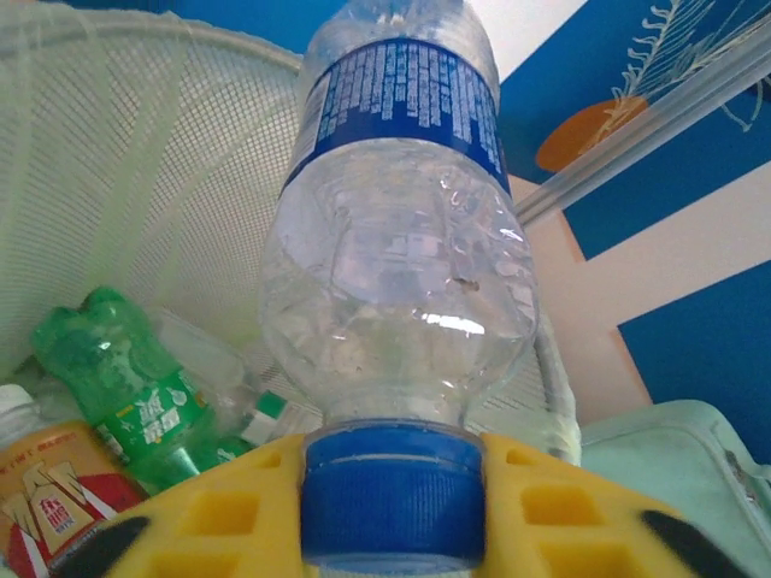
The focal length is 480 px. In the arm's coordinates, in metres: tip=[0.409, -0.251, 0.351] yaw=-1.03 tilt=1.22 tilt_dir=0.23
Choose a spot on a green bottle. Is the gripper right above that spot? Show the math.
Green bottle: at (135, 403)
Where the gripper would land: (394, 464)
Offset right in the image ≈ -0.015 m
Offset up in the image ≈ 0.090 m
Image right, in the arm's axes = (cos(yaw), sin(yaw)) = (cos(-1.03), sin(-1.03)) = (0.515, -0.857)
Image up, in the arm's axes = (-sin(yaw), cos(yaw)) = (0.857, 0.515)
Move = offset right * image right + offset up * image up = -0.015 * (0.515, -0.857) + 0.090 * (0.857, 0.515) = (0.069, 0.059) m
Goal = tip + move = (0.409, -0.251) + (0.069, 0.059) = (0.478, -0.192) m
Length of the move = sqrt(0.069^2 + 0.059^2) = 0.091 m
Lined up (within 0.02 m)? 0.091 >= 0.02, so no
